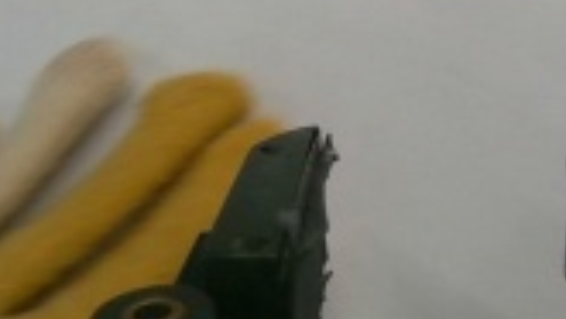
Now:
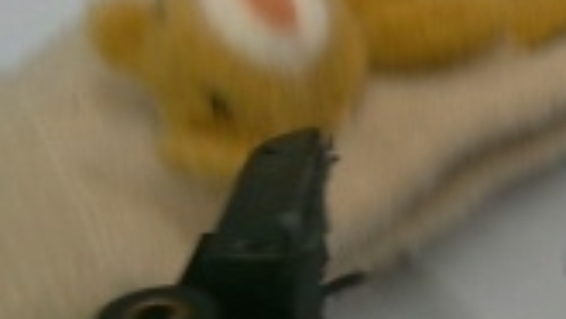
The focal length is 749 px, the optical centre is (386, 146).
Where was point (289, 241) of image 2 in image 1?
on the gripper
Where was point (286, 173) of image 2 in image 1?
on the gripper
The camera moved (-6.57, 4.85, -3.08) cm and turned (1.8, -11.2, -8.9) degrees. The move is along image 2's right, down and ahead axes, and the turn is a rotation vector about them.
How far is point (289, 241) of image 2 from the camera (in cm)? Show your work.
Same point in image 1: it moves with the camera, so can't triangulate
Estimated depth ~ 7.5 cm
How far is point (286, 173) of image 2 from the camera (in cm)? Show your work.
Same point in image 1: it moves with the camera, so can't triangulate
Estimated depth ~ 9.1 cm
